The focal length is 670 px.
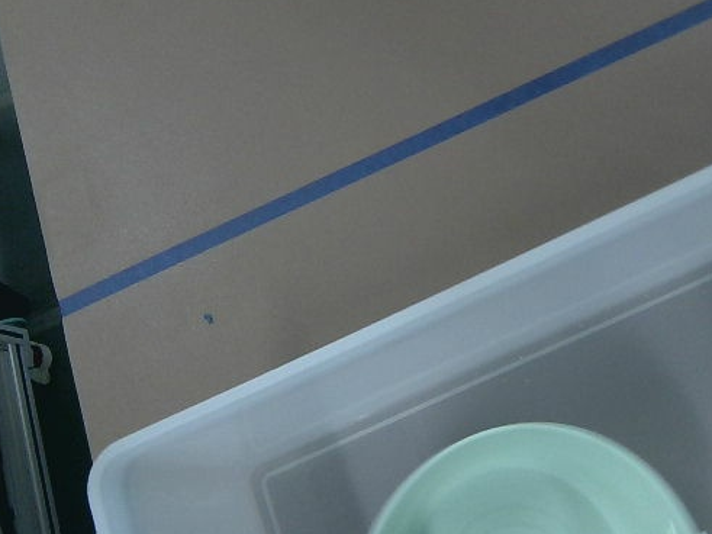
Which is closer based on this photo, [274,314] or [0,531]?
[274,314]

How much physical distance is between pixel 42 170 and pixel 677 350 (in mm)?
348

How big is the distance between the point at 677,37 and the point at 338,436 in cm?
24.8

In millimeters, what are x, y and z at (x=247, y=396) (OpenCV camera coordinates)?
(-35, 42, 221)

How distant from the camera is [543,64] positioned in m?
0.33

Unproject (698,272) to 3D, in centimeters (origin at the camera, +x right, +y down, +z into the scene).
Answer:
(14.7, 0.2, 28.2)

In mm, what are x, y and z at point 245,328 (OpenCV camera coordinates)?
(-54, 30, 336)

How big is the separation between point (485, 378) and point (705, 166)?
0.453 ft

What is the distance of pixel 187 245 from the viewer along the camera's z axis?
1.173 ft

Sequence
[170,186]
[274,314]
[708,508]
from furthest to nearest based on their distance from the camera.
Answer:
[170,186]
[274,314]
[708,508]

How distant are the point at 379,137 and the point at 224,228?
93 millimetres

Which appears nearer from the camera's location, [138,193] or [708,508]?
[708,508]

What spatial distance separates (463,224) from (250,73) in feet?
0.49

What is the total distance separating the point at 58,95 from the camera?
408mm

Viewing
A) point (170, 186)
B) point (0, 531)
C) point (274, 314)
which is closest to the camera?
point (274, 314)

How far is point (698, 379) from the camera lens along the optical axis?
0.892 feet

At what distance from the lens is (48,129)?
0.40 metres

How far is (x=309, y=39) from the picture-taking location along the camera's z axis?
1.217ft

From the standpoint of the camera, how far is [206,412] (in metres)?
0.23

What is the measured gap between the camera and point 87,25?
1.368ft

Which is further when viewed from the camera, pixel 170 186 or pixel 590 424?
pixel 170 186

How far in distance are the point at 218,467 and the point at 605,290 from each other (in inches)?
7.56

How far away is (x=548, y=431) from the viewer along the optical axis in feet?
0.85
